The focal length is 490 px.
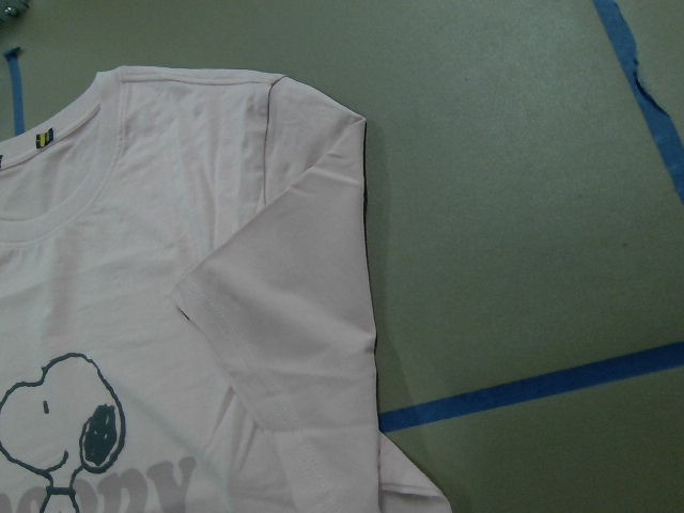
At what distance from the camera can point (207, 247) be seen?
304 mm

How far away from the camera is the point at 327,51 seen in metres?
0.300

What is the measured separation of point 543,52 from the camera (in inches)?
10.06

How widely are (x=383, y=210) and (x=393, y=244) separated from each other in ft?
0.067

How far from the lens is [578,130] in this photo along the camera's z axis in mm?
243

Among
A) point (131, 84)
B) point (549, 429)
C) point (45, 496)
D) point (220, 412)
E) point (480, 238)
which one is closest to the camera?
point (549, 429)

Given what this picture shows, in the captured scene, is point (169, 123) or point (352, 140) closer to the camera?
point (352, 140)

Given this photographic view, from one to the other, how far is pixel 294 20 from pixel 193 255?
16.1 cm

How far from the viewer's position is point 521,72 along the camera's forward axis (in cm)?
25.8

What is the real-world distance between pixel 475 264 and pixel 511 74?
0.103m

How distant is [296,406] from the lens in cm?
25.9

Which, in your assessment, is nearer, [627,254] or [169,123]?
[627,254]

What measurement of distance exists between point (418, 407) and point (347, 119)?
16.3 centimetres

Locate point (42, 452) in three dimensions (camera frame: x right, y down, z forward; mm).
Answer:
(-195, 128, 319)

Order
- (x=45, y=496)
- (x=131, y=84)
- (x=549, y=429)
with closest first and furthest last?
(x=549, y=429)
(x=45, y=496)
(x=131, y=84)

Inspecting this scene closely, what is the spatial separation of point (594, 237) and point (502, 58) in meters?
0.107

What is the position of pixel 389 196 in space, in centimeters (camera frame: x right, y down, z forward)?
(2.5, -3.2, 27.0)

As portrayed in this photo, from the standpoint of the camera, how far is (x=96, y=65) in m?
0.366

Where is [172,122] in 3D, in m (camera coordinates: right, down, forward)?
(-0.114, -0.089, 0.331)

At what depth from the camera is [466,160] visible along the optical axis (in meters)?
0.259

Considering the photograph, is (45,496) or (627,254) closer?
(627,254)

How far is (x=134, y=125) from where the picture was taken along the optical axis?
1.122 ft

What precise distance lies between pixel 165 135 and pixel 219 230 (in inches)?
3.30
